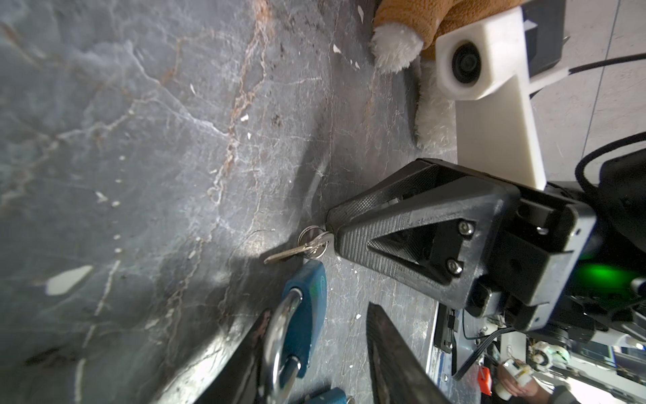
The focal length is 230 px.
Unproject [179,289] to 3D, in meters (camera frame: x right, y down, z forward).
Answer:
(-0.053, 0.034, 0.083)

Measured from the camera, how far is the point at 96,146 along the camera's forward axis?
67 mm

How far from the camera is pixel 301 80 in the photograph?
0.126 m

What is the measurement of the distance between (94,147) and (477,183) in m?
0.153

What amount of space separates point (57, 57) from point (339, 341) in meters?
0.182

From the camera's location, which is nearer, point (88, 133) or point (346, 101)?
point (88, 133)

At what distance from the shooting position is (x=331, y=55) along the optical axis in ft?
0.476

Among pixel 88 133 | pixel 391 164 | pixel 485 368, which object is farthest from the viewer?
pixel 485 368

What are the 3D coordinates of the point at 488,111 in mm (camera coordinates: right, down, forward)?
(89, -40, 121)

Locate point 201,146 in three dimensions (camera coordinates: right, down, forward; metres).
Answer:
(-0.047, -0.016, 0.088)

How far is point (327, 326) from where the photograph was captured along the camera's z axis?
0.479 ft

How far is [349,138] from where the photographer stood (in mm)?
161

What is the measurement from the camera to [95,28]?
2.61 inches

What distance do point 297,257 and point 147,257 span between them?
0.224 ft

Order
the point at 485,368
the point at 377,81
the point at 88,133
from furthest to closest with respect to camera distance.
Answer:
1. the point at 485,368
2. the point at 377,81
3. the point at 88,133

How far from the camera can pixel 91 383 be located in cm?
6.7

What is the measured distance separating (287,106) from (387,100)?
119mm

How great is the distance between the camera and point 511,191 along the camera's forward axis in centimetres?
10.8

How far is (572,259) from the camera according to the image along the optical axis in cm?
10.2

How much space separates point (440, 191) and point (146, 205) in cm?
12.7

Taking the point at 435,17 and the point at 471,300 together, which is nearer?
the point at 471,300

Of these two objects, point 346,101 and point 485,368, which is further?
point 485,368

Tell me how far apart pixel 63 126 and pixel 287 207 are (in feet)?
0.270
